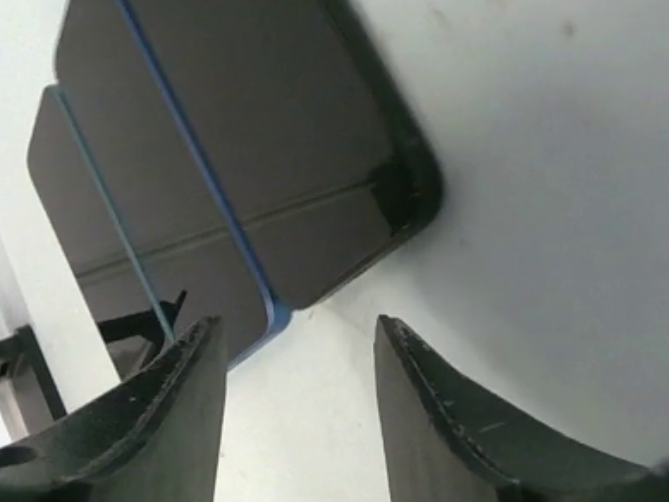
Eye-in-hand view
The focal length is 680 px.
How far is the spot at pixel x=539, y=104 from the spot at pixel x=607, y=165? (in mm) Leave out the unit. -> 17
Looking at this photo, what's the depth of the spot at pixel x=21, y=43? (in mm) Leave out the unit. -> 308
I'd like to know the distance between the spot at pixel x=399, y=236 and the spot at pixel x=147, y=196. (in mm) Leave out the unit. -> 116
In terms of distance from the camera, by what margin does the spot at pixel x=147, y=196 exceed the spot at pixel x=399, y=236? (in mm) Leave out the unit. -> 83
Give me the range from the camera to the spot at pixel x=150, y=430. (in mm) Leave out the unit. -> 84
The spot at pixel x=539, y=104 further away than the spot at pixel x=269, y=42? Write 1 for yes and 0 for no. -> 0
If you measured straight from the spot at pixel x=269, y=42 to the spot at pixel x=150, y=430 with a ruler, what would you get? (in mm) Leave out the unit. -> 108
